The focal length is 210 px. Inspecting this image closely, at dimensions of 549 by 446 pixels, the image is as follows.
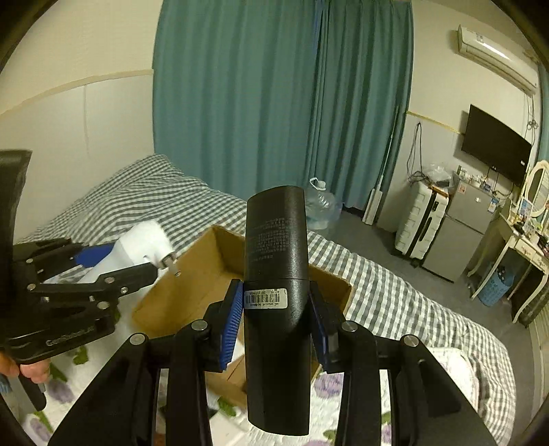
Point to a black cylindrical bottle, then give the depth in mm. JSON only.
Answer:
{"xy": [276, 274], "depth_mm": 100}

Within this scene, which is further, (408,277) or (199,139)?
(408,277)

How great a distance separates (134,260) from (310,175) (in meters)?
2.164

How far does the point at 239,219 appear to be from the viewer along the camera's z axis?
0.522 metres

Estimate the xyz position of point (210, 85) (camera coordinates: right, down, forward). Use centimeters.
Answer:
(-36.5, -81.3, 95.1)

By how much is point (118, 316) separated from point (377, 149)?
6.773 feet

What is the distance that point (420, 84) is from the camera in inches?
44.84

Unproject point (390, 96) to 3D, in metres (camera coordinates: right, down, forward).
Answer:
(1.013, -1.166, 1.375)

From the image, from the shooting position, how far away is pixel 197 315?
12.26 inches

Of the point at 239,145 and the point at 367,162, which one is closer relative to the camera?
the point at 239,145

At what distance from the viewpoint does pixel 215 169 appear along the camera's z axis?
4.217ft

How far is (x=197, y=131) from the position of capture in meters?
1.064

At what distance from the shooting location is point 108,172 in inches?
26.31

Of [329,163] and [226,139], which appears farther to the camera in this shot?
[329,163]

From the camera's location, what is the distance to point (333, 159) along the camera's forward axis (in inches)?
77.75

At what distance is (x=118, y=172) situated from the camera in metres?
0.694

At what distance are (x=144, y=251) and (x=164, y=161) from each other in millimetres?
853

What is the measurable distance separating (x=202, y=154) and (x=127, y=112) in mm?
576
